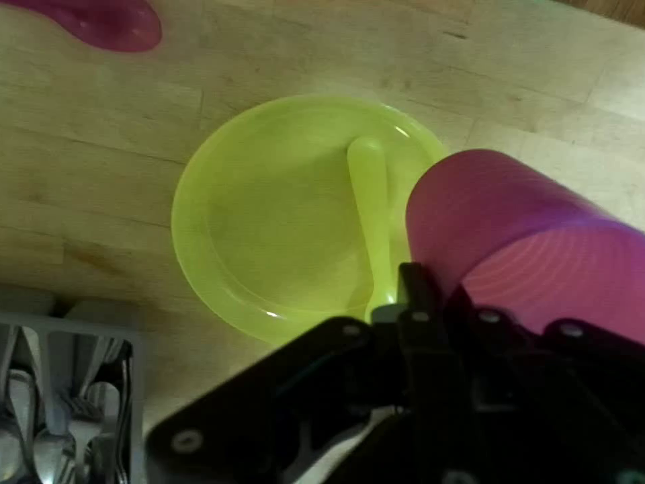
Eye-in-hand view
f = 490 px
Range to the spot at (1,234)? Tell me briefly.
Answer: Roughly 321 mm.
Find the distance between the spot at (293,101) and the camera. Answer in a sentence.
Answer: It's 263 mm away.
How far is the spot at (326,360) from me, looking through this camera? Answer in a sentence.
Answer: I'd say 108 mm.
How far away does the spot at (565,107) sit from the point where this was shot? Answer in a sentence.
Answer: It's roughly 287 mm from the lens.
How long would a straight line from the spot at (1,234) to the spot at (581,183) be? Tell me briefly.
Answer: About 375 mm apart.
